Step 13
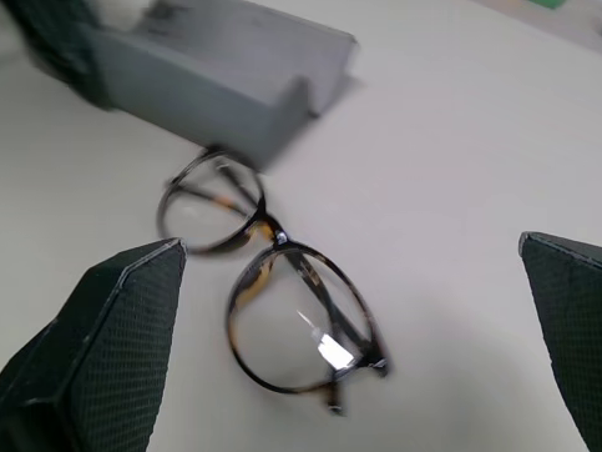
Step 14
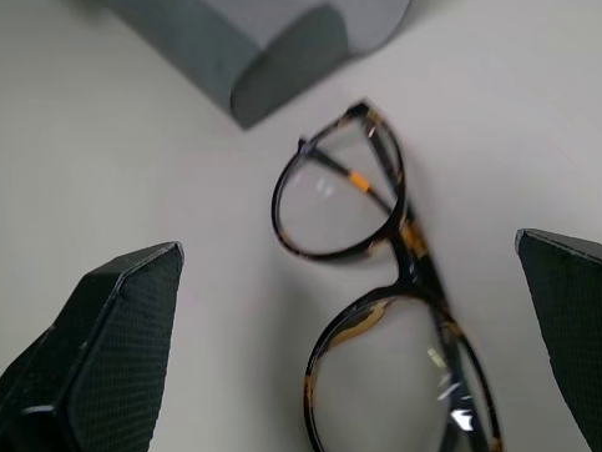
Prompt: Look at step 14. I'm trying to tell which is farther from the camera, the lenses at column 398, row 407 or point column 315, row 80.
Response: point column 315, row 80

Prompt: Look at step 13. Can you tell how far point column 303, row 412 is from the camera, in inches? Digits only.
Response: 6

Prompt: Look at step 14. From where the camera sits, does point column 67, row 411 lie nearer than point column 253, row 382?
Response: Yes.

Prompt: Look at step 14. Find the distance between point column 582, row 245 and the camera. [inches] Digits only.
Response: 3

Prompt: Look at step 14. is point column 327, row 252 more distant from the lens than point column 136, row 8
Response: No.

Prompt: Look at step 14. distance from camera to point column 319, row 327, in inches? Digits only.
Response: 5

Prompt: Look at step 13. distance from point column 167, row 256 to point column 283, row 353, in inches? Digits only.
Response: 3

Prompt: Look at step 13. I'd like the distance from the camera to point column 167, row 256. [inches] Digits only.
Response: 4

